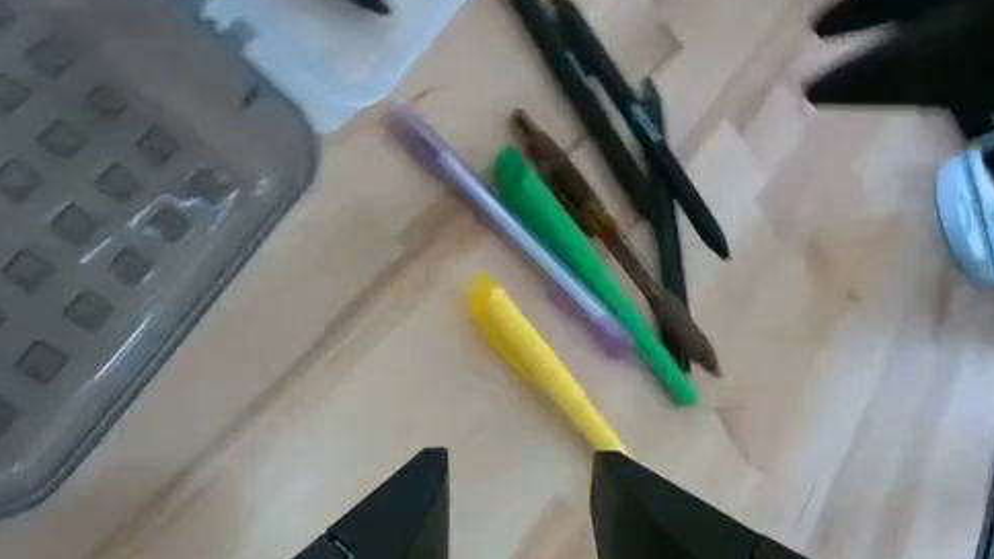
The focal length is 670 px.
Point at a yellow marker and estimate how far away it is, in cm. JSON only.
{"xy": [512, 336], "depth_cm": 24.2}
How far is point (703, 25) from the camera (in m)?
0.365
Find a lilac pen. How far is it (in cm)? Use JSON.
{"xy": [411, 130], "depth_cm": 24.4}
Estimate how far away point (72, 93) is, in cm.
18.3
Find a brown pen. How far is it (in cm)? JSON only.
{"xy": [682, 333], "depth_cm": 28.5}
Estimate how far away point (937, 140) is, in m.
0.510
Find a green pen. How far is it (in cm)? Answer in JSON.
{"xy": [526, 194], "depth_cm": 25.9}
